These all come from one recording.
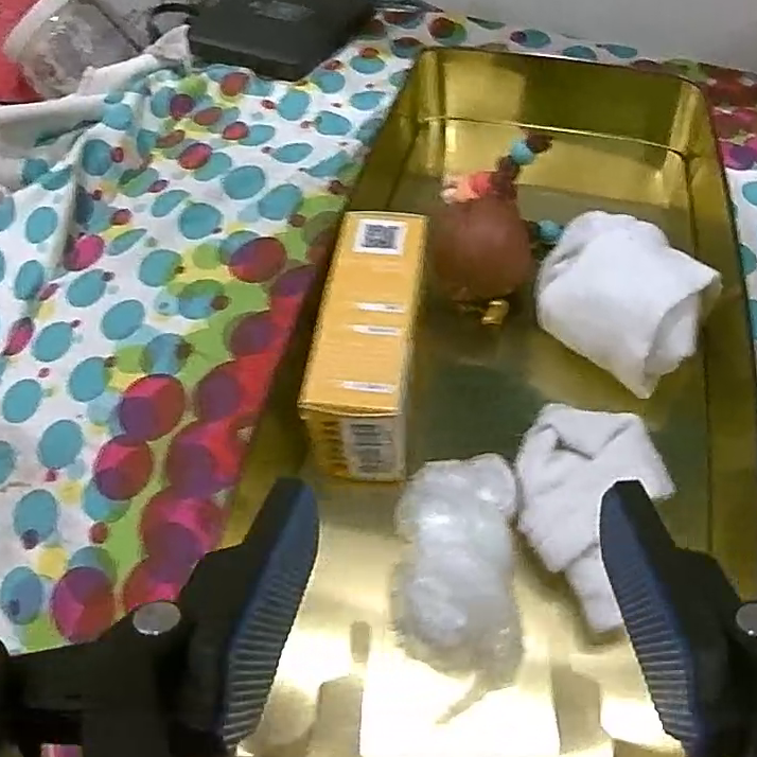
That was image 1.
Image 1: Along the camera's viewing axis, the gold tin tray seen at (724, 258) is twenty-four centimetres out.
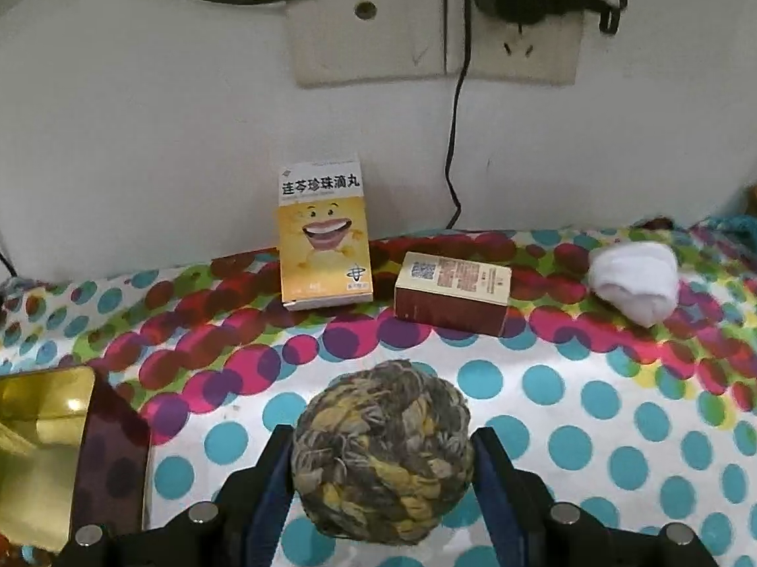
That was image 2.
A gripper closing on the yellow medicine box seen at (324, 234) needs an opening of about five centimetres.
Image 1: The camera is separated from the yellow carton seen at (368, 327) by twenty-one centimetres.
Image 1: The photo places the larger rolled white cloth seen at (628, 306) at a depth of twenty-two centimetres.
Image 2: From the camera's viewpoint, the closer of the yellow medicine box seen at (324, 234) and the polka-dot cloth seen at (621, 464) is the polka-dot cloth.
